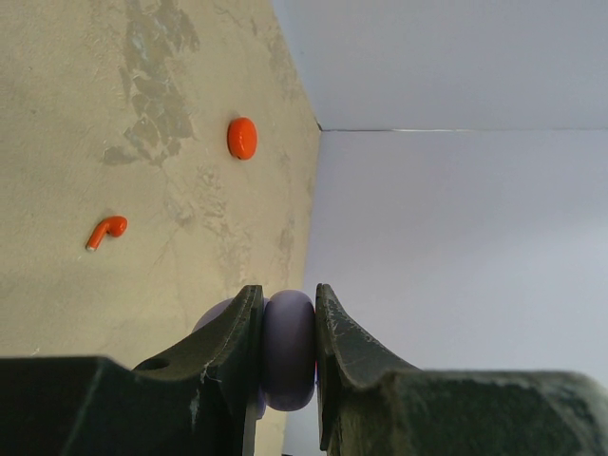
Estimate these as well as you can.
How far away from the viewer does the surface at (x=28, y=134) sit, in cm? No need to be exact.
Roughly 20 centimetres from the viewpoint.
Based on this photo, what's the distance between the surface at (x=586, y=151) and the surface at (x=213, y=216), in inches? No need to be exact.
That's roughly 32 inches.
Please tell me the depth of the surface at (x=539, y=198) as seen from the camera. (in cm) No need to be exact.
77 centimetres from the camera.
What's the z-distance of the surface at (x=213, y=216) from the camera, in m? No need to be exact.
Depth: 0.40 metres.
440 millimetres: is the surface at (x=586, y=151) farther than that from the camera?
yes
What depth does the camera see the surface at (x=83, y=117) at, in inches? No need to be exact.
That's 9 inches.
